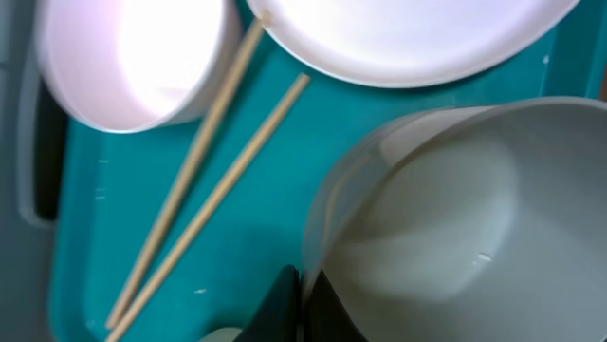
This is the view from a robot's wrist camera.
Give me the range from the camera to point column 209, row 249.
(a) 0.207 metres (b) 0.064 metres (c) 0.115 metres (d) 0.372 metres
a
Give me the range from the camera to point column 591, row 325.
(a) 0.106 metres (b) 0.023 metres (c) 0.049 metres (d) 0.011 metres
a
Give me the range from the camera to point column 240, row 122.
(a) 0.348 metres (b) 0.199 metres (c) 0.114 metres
b
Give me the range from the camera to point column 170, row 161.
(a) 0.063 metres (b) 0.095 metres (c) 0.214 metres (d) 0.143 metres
c
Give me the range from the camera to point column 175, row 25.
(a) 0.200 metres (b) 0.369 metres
a
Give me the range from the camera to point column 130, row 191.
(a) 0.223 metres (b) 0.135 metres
a
